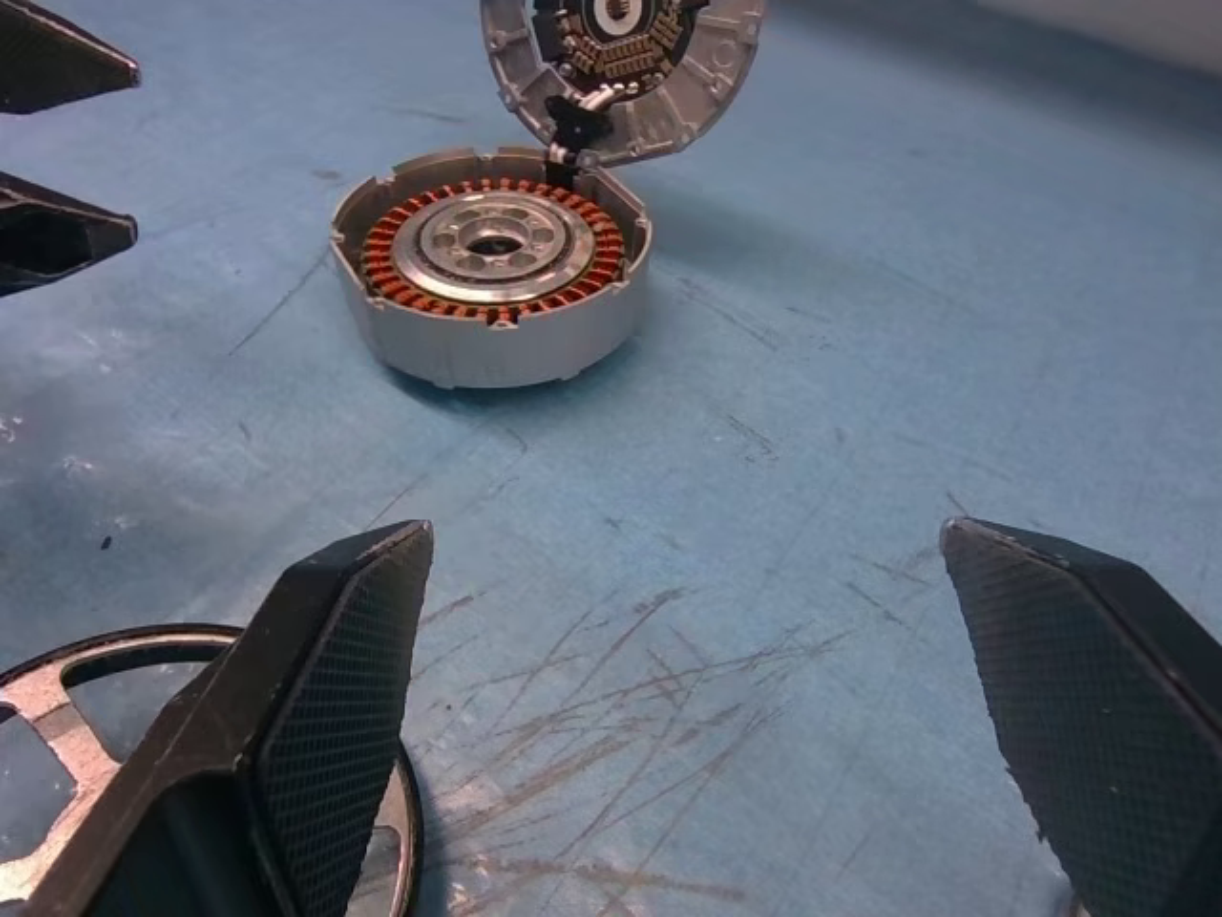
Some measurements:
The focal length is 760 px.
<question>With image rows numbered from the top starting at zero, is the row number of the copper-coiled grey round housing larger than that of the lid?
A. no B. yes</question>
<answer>B.</answer>
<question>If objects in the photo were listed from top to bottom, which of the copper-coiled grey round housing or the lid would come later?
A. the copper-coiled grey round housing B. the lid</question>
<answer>A.</answer>
